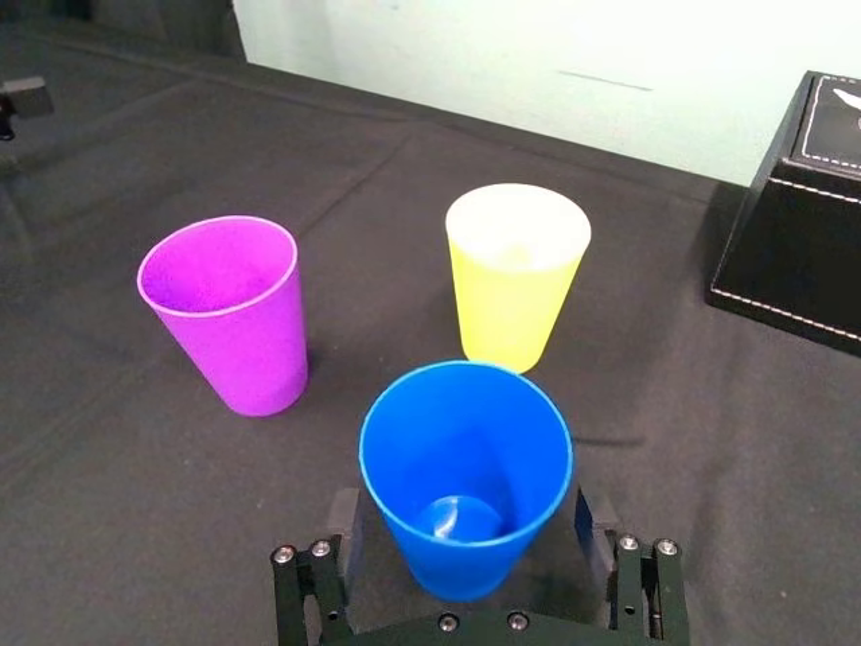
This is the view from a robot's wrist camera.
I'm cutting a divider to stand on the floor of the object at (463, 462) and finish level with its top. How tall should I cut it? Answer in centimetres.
7.9 cm
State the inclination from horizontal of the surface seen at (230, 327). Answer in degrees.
83°
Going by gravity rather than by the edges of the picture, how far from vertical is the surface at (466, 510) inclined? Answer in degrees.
87°
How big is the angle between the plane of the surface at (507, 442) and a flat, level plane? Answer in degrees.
84°
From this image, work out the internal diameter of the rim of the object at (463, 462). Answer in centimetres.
6.0 cm
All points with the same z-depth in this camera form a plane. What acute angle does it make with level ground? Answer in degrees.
44°
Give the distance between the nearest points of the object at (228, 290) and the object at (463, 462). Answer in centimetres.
6.5 cm
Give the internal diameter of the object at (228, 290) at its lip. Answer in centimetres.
6.0 cm
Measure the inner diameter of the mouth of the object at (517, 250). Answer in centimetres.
5.9 cm
